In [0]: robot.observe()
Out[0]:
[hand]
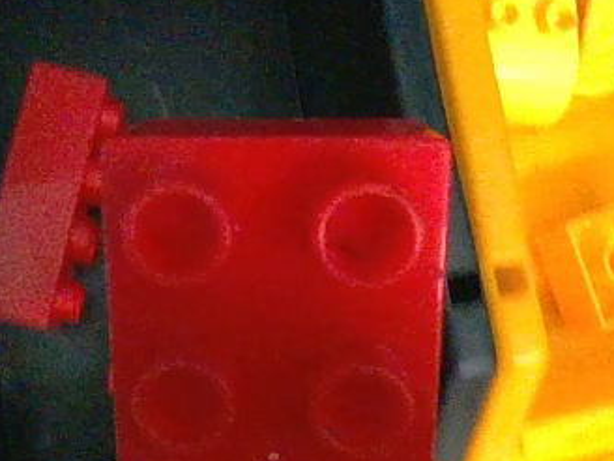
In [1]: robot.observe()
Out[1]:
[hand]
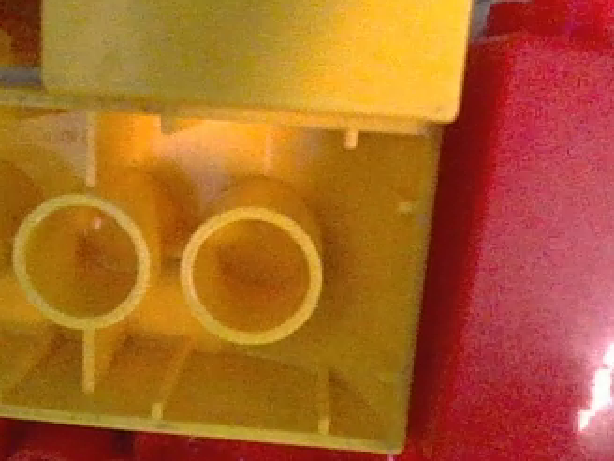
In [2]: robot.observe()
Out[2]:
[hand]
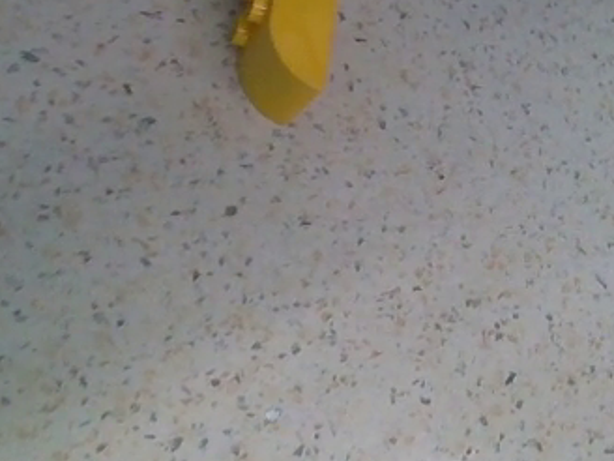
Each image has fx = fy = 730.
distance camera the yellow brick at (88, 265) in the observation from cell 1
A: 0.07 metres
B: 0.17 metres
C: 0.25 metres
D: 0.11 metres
A
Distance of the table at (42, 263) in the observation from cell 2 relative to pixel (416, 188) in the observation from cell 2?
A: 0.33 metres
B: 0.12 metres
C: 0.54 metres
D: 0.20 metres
B
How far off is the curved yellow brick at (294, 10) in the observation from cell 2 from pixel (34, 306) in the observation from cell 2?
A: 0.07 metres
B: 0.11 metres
B
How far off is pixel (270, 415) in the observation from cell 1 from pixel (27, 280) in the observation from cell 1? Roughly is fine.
0.03 metres
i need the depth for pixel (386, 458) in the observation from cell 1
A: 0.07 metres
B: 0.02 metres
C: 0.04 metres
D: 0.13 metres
A
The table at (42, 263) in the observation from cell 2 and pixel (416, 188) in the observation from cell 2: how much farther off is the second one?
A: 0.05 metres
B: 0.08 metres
A
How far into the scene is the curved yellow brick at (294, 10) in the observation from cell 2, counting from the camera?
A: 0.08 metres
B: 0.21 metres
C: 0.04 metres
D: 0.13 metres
B
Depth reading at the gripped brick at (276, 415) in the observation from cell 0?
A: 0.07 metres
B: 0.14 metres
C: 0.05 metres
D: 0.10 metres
A
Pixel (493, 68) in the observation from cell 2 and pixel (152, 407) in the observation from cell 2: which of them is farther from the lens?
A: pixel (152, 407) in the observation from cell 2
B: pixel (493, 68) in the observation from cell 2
B
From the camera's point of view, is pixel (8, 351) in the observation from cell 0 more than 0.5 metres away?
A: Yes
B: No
B
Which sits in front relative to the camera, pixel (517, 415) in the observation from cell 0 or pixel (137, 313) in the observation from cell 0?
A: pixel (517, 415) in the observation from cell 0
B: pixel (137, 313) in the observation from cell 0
B
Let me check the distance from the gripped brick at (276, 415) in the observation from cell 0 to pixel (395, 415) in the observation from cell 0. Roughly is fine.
0.01 metres
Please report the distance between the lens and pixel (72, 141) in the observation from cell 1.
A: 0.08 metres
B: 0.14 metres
A
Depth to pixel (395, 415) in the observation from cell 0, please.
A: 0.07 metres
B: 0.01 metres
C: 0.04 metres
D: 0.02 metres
A
